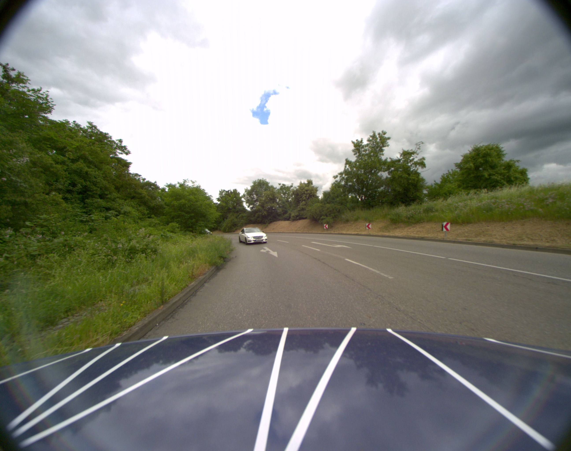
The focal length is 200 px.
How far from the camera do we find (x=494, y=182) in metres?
20.1

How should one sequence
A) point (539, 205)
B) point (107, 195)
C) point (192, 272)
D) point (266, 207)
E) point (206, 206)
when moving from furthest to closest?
point (266, 207) → point (206, 206) → point (107, 195) → point (539, 205) → point (192, 272)

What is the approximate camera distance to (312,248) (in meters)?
13.1

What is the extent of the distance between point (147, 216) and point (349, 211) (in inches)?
841

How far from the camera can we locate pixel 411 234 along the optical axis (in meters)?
15.6

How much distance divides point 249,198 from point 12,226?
35909 millimetres

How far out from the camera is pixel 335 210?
2592cm

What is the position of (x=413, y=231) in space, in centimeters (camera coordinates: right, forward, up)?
(1004, 1591, -34)

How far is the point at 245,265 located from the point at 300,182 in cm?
3169

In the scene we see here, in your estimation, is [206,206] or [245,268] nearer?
[245,268]

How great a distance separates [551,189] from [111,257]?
2135 centimetres

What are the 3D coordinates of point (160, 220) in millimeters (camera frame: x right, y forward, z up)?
(-9713, 15457, 541)

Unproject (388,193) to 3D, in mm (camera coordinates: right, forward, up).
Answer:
(12931, 25464, 4367)

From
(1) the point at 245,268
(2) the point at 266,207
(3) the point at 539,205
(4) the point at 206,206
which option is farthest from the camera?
(2) the point at 266,207

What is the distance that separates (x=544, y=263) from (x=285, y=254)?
9.43 m

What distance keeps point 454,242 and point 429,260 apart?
186 inches

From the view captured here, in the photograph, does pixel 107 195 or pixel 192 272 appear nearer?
pixel 192 272

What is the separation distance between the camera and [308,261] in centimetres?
892

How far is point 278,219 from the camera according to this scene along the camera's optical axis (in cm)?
3935

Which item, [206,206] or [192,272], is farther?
[206,206]

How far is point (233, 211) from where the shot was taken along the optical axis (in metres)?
47.1

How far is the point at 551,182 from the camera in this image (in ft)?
37.5

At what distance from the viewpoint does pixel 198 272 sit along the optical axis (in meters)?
6.69
